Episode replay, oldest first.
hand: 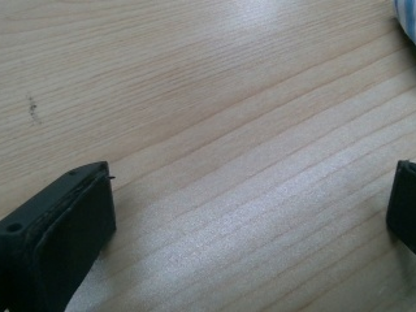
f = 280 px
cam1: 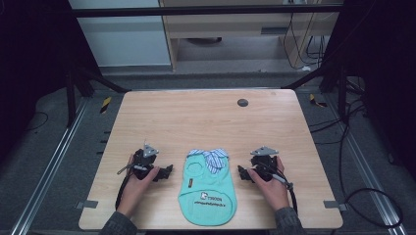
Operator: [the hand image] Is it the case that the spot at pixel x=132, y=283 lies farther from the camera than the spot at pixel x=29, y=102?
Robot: no
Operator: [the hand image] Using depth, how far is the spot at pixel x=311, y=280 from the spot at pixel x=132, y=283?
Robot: around 56 mm
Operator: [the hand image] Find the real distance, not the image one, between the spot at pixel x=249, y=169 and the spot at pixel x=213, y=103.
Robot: around 33 mm
